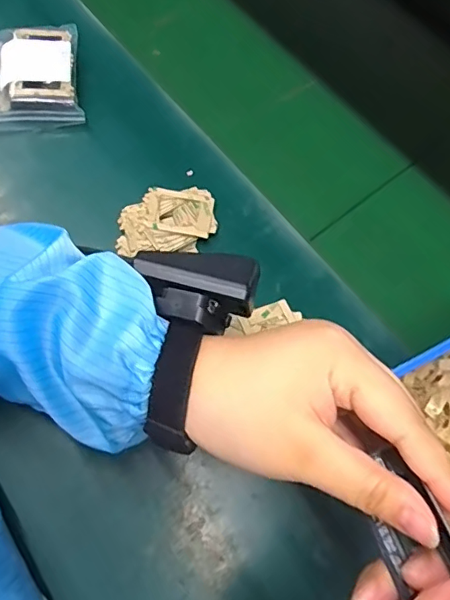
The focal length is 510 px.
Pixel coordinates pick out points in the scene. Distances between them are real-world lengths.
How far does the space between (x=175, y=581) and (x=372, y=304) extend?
0.814ft

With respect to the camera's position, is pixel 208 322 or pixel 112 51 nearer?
pixel 208 322

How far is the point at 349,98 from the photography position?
2.446 feet

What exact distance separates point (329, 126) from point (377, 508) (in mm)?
351

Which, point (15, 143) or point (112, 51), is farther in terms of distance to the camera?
point (112, 51)

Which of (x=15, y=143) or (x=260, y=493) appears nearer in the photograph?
(x=260, y=493)

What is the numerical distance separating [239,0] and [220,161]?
1.751 ft

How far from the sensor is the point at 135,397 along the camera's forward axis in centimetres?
25.8

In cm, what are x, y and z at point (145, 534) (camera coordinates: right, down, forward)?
(-5.4, 14.6, 35.1)

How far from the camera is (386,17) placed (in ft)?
2.357

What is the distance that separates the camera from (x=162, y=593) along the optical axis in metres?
0.346

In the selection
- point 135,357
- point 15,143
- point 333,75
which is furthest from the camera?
point 333,75

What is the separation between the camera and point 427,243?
0.469 meters

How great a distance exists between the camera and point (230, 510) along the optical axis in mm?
361

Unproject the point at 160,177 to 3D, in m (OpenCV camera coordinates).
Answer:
(-0.056, -0.106, 0.415)

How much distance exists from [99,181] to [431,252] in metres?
0.293

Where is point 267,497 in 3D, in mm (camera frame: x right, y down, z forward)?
(24, 125, 368)

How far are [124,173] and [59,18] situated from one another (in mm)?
186

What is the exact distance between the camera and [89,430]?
0.293m

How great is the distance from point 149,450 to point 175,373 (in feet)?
0.350

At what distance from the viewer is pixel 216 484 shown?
1.192 feet

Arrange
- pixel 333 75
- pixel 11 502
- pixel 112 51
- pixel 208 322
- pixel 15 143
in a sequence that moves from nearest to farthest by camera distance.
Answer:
pixel 208 322 < pixel 11 502 < pixel 15 143 < pixel 112 51 < pixel 333 75

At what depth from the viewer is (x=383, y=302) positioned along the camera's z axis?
0.447 meters
